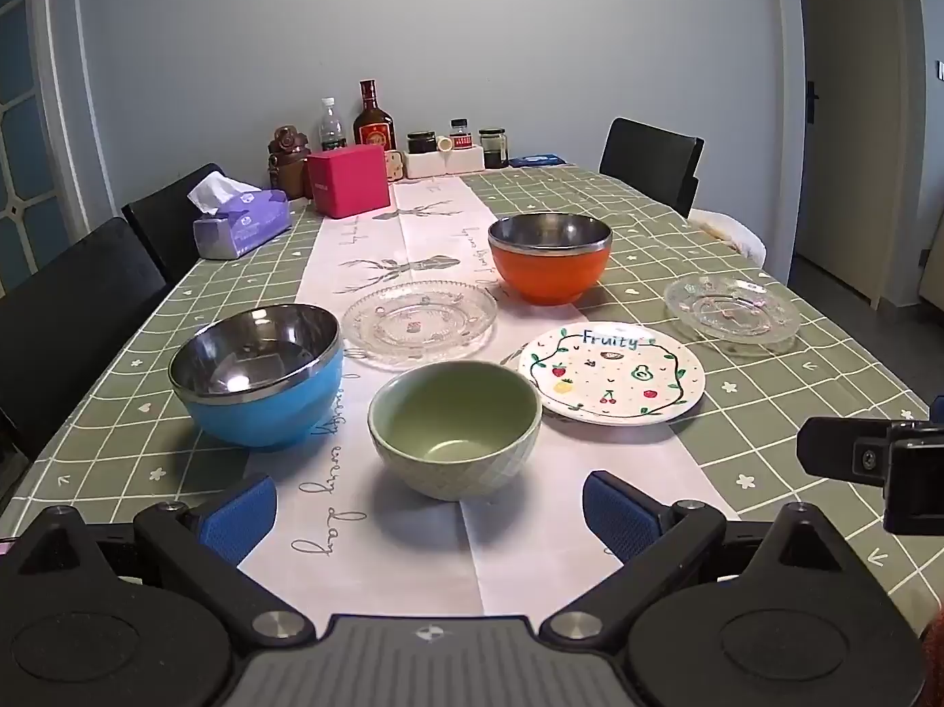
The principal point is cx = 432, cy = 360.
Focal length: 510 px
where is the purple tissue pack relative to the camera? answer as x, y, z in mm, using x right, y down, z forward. [-296, -232, 788]
